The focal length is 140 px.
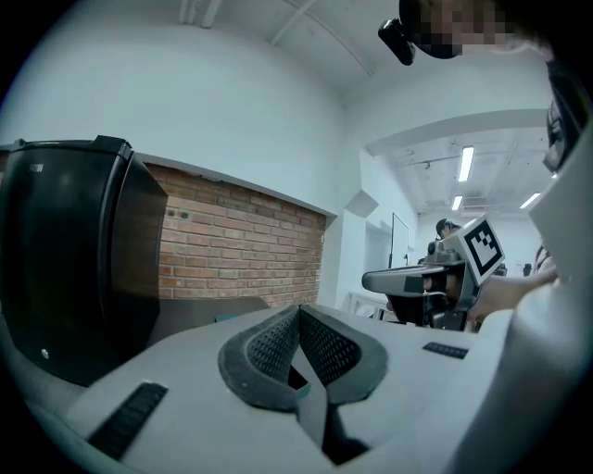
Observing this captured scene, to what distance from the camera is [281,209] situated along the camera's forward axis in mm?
975

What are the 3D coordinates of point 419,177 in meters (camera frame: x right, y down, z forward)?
(3.000, -1.466, 2.657)

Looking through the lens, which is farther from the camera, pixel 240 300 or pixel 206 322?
pixel 240 300

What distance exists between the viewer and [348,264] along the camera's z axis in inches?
46.51

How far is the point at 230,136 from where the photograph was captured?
612mm

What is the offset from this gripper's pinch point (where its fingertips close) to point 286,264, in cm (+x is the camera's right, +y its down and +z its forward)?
(-8.5, 14.8, 89.0)

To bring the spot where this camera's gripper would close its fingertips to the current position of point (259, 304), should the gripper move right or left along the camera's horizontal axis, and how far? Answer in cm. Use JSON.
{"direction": "left", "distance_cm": 22.5}

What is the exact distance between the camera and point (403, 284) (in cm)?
14.1

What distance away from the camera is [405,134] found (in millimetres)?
878

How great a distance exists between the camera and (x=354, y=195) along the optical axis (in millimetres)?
1077

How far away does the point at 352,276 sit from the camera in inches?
48.01

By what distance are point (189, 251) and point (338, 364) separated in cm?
80.7

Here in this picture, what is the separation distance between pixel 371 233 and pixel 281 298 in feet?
4.351

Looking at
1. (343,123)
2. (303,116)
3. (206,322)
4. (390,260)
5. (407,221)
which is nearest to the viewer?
(206,322)

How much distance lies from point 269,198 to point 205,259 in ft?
1.793

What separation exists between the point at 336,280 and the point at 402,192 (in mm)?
3265

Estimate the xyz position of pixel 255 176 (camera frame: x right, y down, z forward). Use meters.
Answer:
(-0.231, -0.330, 0.715)

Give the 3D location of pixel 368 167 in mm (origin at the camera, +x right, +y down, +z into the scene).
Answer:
(666, -655, 1158)

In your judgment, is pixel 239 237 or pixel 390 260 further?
pixel 390 260

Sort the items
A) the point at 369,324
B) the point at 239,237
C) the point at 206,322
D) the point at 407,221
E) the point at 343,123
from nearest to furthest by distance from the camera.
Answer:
the point at 369,324 < the point at 206,322 < the point at 239,237 < the point at 343,123 < the point at 407,221

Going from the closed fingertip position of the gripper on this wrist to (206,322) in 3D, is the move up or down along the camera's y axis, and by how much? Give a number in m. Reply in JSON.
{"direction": "down", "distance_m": 0.299}

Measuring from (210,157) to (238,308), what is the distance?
771 mm

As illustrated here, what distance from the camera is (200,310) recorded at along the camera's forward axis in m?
0.536

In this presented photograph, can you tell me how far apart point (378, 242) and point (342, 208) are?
1019 millimetres

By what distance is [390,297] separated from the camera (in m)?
0.170

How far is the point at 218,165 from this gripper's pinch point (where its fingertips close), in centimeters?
74.0

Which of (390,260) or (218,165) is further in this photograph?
(390,260)
